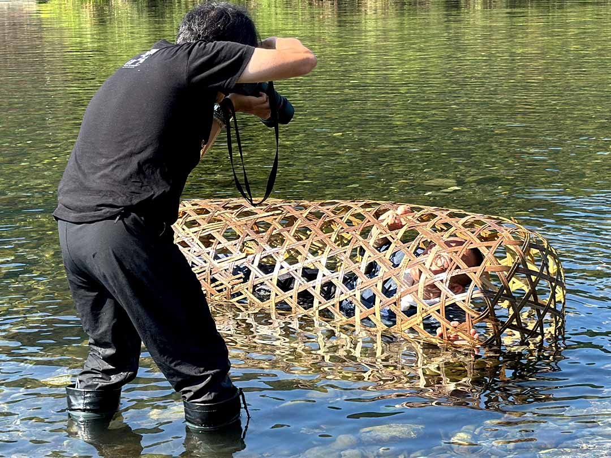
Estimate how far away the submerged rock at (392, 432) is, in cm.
505.5
